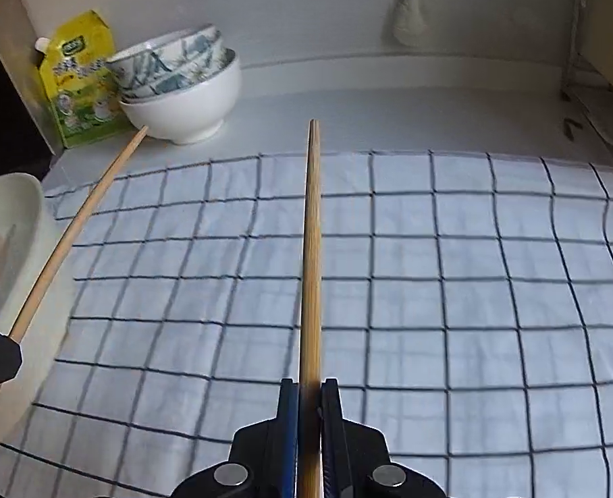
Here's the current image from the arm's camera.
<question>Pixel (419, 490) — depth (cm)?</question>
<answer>6.8 centimeters</answer>
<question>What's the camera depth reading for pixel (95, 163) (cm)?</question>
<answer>46.6 centimeters</answer>
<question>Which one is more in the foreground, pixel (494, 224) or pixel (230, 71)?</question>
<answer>pixel (494, 224)</answer>
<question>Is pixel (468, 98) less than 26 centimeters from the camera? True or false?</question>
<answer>false</answer>
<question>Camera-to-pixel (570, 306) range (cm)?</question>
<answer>23.2 centimeters</answer>
